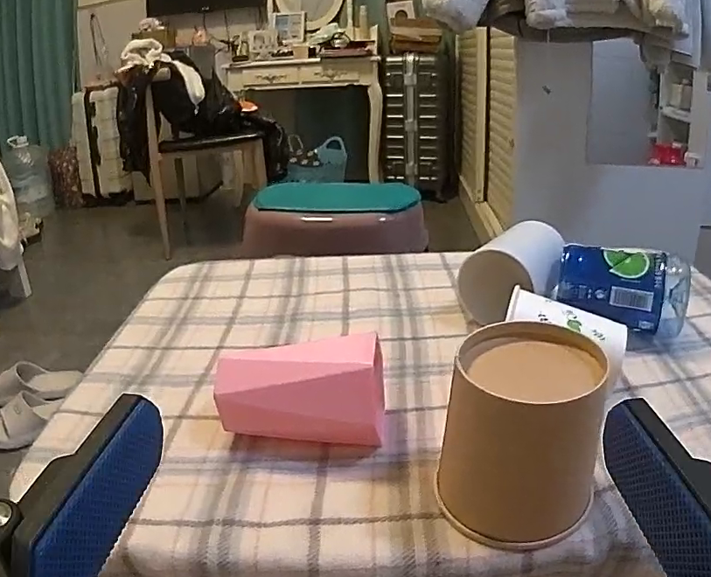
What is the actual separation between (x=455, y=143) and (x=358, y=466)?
2.439 meters

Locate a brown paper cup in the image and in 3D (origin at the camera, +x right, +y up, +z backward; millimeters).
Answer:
[522, 437], at (71, -65, -218)

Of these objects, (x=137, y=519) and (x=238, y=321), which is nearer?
(x=137, y=519)

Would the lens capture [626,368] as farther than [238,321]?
No

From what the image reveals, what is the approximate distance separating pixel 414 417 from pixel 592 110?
132.4 cm

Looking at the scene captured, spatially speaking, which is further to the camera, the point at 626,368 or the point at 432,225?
the point at 432,225

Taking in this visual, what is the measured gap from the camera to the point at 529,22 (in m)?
1.021

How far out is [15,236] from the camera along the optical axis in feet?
5.096

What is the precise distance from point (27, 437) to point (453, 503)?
111.7 centimetres

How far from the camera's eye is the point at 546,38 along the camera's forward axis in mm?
1178

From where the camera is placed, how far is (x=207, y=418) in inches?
13.73

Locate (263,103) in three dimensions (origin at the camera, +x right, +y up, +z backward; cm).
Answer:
(-47.7, 93.6, -261.2)

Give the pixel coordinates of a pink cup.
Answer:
[306,389]

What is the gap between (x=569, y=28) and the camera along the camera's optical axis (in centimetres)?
113.3

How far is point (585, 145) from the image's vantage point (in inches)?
51.49

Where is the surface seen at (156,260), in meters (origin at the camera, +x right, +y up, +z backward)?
(-0.786, 0.103, -2.021)

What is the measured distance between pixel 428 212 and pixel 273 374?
220.7 centimetres

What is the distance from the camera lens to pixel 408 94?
2.347 m

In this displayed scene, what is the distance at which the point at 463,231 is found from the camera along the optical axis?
2.207 metres

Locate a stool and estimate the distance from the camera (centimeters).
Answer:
(332, 218), 90.4 centimeters

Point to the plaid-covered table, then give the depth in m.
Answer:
(262, 490), 0.288 m
